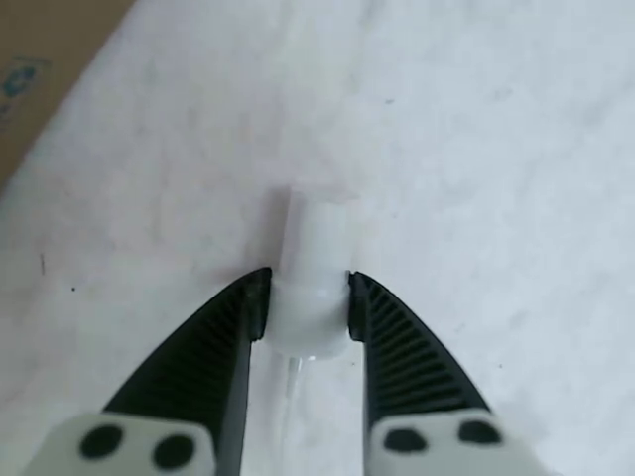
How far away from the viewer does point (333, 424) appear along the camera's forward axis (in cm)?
15.7

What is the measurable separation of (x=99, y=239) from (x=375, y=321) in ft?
0.288

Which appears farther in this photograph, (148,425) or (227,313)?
(227,313)

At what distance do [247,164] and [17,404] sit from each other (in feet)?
0.368

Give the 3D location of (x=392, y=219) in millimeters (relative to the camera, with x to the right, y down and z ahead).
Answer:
(20, -6, 136)

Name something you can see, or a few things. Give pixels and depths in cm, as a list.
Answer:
- white tabletop [496, 149]: 13.3 cm

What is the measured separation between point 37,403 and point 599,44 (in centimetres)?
20.8

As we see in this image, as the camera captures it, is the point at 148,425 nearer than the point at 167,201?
Yes

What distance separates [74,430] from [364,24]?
11.5 centimetres

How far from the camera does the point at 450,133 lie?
0.430ft

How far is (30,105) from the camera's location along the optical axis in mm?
119

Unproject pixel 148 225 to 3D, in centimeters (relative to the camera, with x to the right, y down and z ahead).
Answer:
(-5.4, -0.4, 13.7)

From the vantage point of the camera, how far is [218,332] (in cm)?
10.6

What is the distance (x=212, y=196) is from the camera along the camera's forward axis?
13.3cm

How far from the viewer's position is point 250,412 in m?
0.152

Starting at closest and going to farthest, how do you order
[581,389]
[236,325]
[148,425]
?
1. [148,425]
2. [236,325]
3. [581,389]

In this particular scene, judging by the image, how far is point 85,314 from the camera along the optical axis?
0.143 metres

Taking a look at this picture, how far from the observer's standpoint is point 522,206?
138 millimetres
